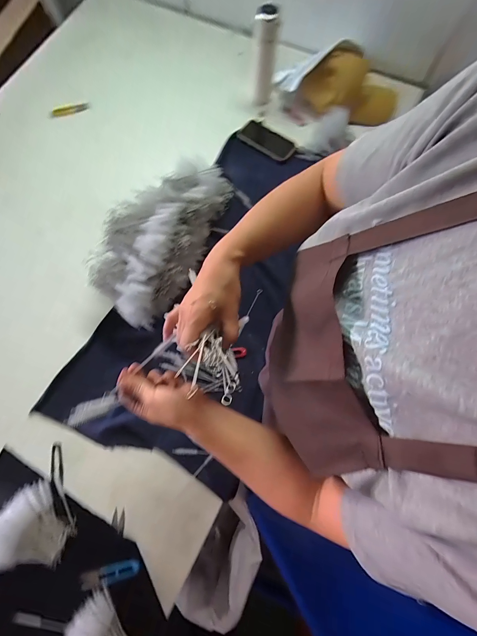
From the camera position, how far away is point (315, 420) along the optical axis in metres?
0.27

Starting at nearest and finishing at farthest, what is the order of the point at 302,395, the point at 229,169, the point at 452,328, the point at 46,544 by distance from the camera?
the point at 452,328 → the point at 302,395 → the point at 46,544 → the point at 229,169

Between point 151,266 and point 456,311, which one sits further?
point 151,266

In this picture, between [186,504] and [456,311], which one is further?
[186,504]

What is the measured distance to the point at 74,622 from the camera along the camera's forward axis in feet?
1.51

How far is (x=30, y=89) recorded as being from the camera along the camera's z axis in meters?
0.87

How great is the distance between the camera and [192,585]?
69.5 centimetres

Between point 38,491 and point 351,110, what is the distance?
48.19 inches

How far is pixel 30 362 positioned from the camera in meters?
0.64

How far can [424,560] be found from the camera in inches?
8.03

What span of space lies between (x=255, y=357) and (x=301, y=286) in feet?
1.36

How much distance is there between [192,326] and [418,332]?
200mm

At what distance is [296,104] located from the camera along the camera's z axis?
35.10 inches

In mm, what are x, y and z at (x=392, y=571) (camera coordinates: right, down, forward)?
(130, 218, 240)

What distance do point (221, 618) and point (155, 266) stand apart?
864mm

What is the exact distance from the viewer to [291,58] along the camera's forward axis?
1032 millimetres

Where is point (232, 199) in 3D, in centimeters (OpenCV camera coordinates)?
(-2.5, -31.3, 79.6)

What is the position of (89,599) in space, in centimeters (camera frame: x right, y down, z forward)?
(-28.8, 54.0, 49.0)

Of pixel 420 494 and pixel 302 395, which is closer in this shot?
pixel 420 494

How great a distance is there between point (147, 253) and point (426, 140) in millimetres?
470

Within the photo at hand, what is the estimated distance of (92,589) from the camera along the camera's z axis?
0.50m

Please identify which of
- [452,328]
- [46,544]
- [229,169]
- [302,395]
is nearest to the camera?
[452,328]

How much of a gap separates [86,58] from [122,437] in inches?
44.51
